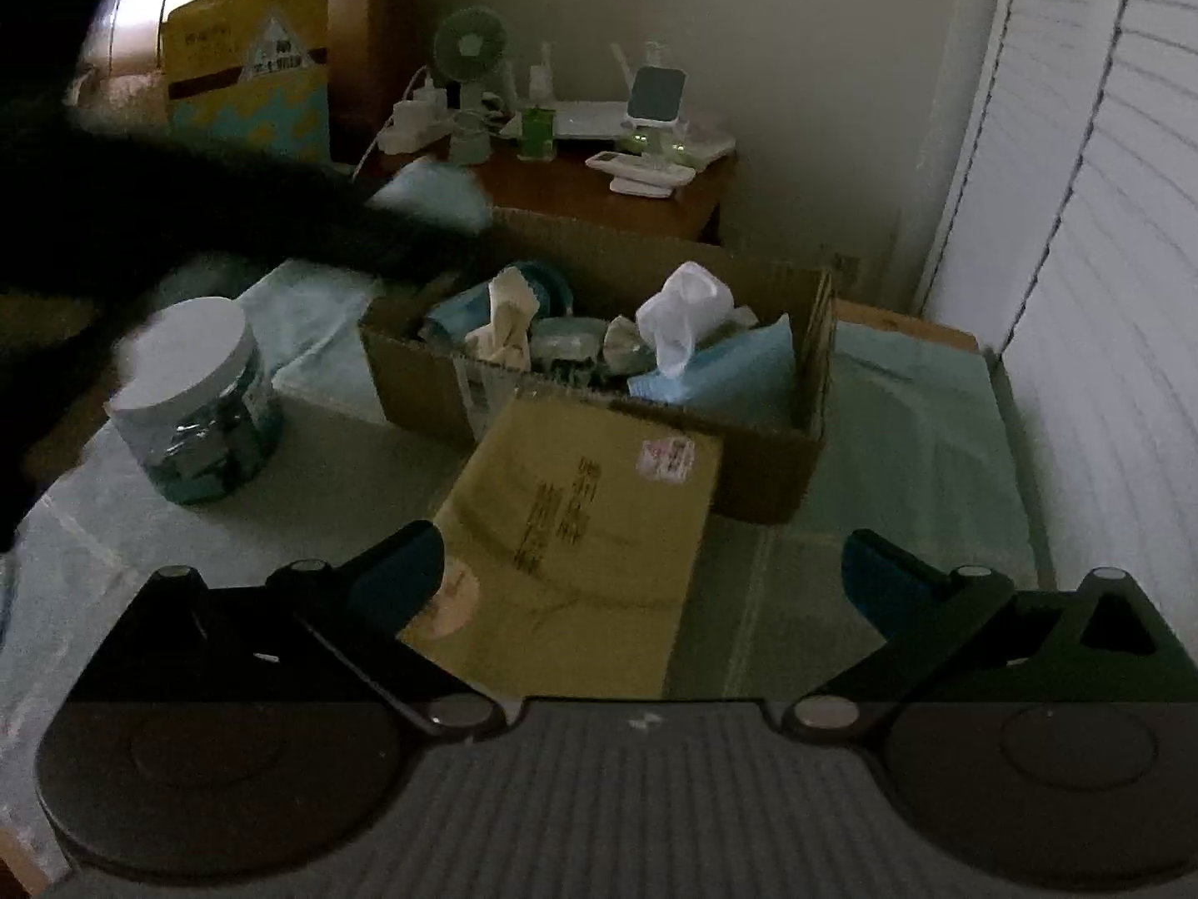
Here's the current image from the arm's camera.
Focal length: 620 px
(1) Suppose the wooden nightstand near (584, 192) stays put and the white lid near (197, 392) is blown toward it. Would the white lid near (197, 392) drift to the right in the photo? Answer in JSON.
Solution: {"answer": "yes"}
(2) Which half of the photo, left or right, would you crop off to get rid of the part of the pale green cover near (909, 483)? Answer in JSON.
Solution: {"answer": "right"}
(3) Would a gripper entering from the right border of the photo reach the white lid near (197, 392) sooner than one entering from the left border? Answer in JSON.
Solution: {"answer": "no"}
